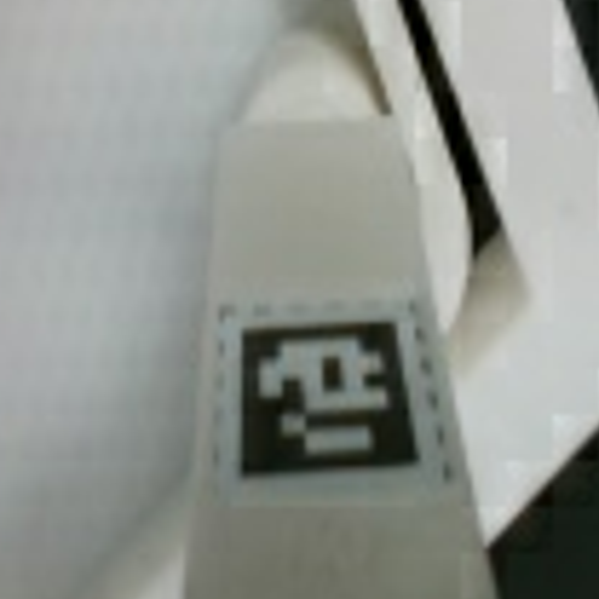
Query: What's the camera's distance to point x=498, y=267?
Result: 0.173 m
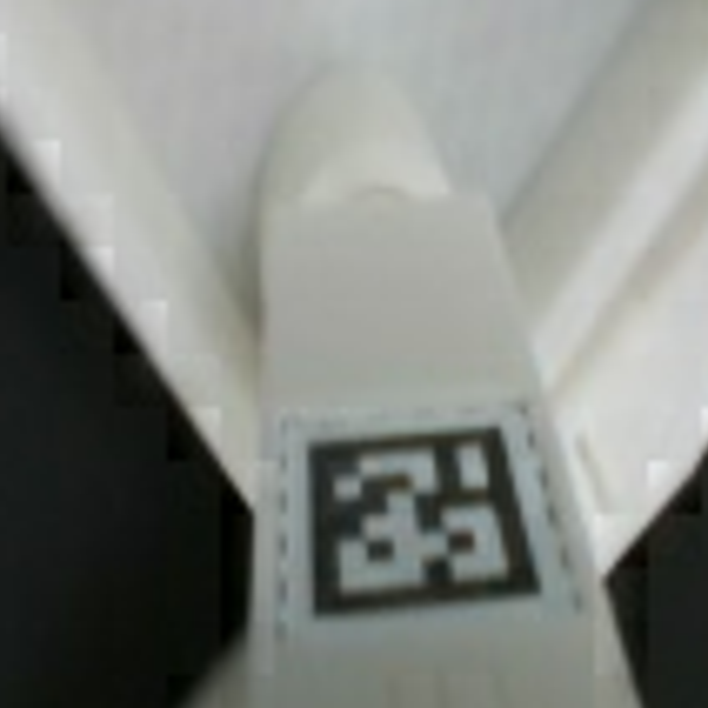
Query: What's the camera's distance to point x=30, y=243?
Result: 0.182 m
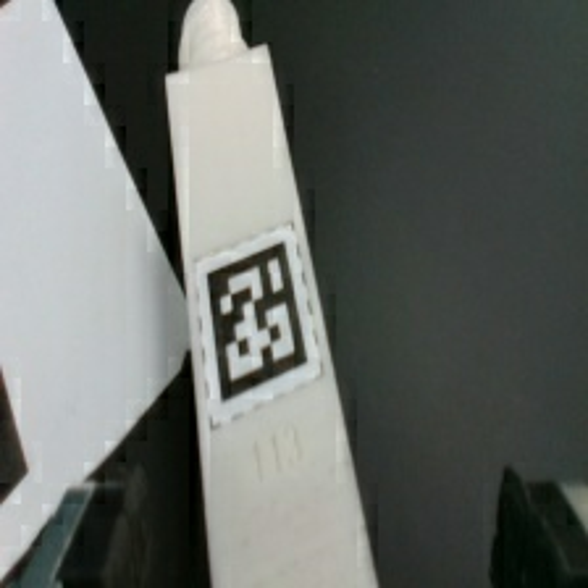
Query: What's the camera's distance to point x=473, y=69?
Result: 0.165 m
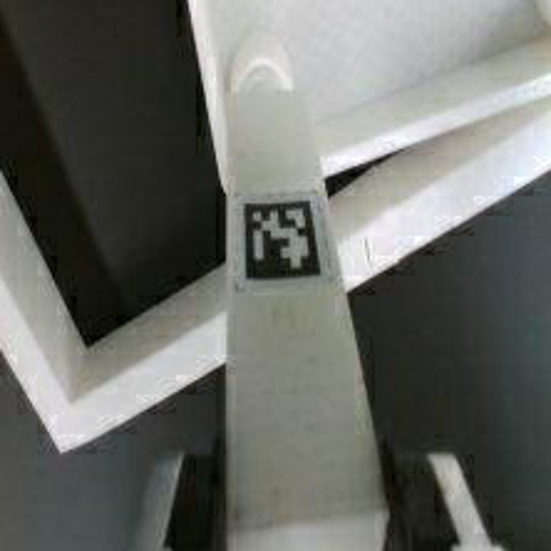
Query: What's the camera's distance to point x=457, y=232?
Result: 0.256 m
